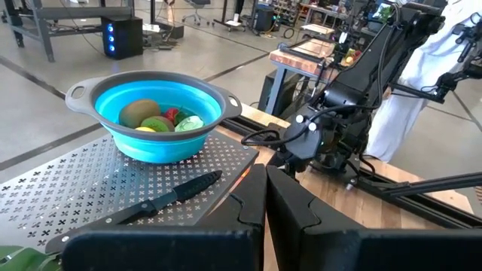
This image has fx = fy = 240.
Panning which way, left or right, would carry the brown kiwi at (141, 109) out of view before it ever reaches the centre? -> Right
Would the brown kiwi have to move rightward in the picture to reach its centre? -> Yes
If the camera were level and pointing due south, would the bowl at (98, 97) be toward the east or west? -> East
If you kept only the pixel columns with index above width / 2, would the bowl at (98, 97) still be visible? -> No
